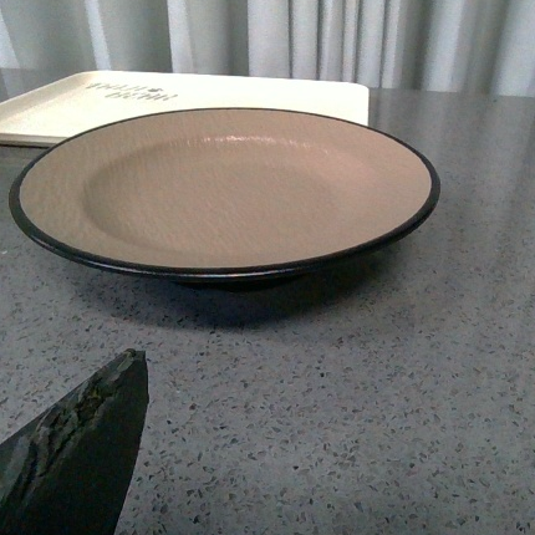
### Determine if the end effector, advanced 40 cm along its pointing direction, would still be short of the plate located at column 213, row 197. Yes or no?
no

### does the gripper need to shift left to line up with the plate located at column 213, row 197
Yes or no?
yes

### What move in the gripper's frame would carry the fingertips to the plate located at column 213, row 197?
left by 6.0 cm; down by 5.2 cm; forward by 20.3 cm

